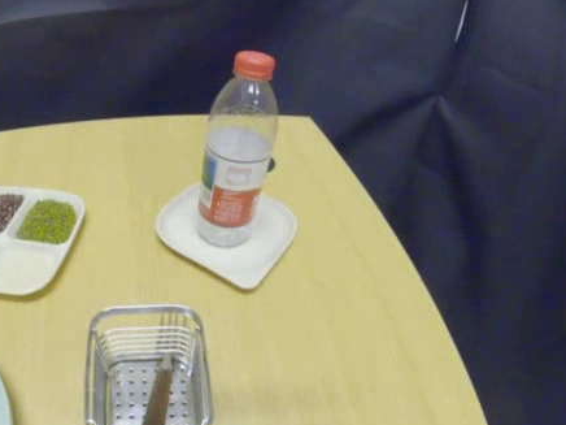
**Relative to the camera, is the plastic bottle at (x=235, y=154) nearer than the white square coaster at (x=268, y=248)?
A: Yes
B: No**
A

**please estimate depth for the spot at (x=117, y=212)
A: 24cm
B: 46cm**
B

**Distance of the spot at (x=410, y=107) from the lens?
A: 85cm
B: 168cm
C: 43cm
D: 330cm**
A

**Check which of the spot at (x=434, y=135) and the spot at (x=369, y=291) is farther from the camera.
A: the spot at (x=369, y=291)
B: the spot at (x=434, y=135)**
B

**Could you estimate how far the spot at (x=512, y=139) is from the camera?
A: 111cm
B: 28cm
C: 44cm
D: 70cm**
D

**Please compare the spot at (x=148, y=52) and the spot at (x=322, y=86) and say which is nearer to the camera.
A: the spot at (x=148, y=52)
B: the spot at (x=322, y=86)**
A

